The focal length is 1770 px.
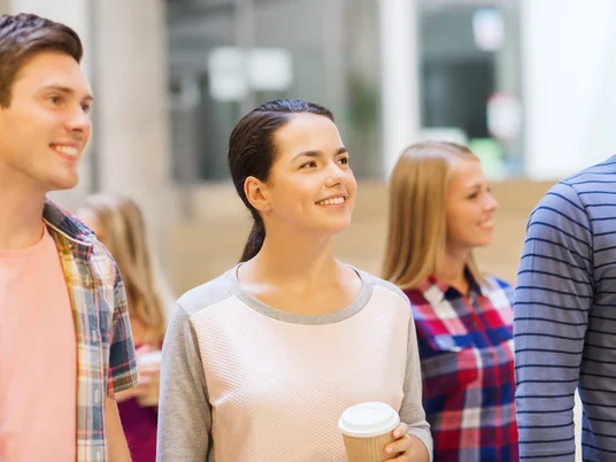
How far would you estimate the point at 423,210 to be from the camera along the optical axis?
5.83 metres

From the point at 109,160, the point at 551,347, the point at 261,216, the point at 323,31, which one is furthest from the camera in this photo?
the point at 323,31

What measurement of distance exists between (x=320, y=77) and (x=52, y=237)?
17011 mm

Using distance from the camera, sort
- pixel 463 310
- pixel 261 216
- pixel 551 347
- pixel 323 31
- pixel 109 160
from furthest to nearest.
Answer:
pixel 323 31 > pixel 109 160 > pixel 463 310 > pixel 261 216 > pixel 551 347

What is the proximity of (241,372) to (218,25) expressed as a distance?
17.1 m

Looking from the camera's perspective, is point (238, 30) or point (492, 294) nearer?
point (492, 294)

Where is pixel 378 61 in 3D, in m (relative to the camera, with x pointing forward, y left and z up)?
(21.30, -0.85, 2.04)

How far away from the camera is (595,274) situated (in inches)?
144

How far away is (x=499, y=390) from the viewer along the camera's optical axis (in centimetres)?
538

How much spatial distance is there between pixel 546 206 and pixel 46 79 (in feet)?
3.55

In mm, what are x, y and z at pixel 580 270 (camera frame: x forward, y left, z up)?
(3662, -565, -82)

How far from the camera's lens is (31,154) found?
3.47m

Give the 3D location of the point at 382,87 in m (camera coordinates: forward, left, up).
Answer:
(21.34, -0.89, 1.72)

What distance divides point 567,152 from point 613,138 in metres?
2.05

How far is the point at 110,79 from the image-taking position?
15.3 m

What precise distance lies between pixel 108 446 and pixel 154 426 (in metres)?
2.50

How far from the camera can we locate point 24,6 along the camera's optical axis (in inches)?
426

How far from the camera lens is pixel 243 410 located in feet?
13.1

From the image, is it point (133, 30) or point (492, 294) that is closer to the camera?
point (492, 294)

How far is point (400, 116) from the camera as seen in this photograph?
70.8 feet

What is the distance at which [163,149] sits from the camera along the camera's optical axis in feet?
54.4

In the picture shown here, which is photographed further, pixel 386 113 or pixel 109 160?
pixel 386 113

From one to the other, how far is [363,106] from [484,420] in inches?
611
